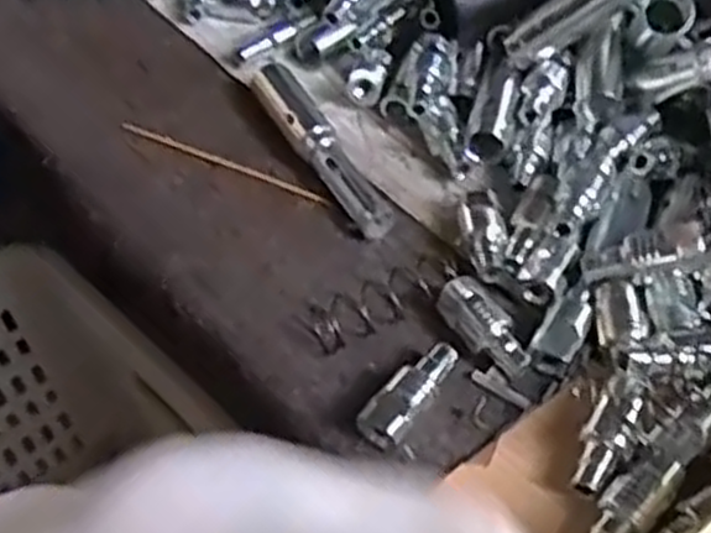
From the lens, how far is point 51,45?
2.034ft

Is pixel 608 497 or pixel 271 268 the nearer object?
pixel 608 497

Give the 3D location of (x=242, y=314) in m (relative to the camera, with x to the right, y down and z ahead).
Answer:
(-0.051, 0.023, 0.442)

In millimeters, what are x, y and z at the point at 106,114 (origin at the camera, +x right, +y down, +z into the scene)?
(-143, -87, 571)

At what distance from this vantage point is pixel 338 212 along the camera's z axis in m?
0.481

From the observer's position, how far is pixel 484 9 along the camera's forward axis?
51.0 cm

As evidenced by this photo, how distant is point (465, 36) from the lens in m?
0.516

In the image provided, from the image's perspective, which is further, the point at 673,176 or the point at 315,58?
the point at 315,58

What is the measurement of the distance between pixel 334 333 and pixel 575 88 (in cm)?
18.9

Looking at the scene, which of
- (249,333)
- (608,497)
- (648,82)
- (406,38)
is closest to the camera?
(608,497)

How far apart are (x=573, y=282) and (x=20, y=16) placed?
408 mm

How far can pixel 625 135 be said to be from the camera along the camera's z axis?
47.9cm

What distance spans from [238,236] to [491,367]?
143 millimetres

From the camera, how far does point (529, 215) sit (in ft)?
1.497

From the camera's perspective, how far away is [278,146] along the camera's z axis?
0.530m

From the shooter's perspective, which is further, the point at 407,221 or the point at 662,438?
the point at 407,221

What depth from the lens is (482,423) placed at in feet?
1.296

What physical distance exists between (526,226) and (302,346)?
121 millimetres

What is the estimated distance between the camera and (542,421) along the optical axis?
388 mm

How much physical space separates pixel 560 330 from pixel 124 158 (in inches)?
10.39

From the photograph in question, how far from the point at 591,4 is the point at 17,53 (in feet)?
1.157

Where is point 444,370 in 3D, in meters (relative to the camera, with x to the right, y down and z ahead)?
(0.038, 0.044, 0.401)

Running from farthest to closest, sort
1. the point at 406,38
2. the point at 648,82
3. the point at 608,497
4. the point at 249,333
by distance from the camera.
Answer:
the point at 406,38 → the point at 648,82 → the point at 249,333 → the point at 608,497
